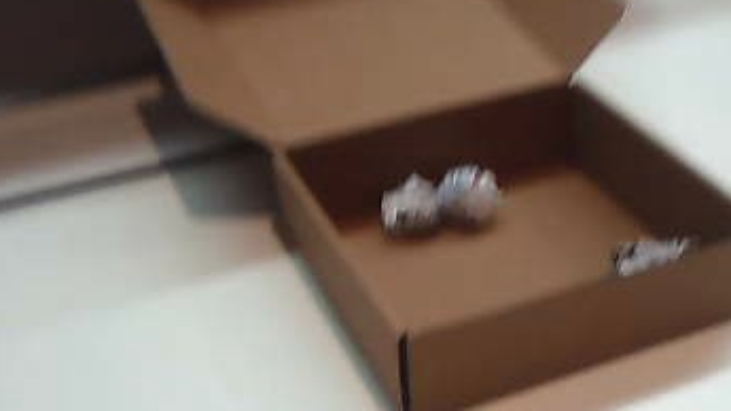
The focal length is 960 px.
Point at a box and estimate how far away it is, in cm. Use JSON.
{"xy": [388, 30], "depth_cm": 65.7}
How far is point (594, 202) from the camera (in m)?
0.619
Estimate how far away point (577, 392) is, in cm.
49.1
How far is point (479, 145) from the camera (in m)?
0.620
